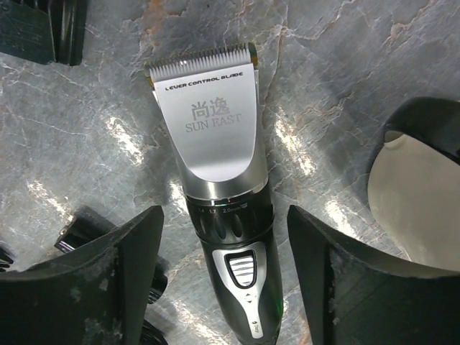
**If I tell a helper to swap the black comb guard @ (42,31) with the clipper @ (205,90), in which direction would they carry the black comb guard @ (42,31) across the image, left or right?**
Right.

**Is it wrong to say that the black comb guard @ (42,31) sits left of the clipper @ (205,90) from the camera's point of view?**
No.

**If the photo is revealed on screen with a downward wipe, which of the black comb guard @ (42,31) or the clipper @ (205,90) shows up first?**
The black comb guard.

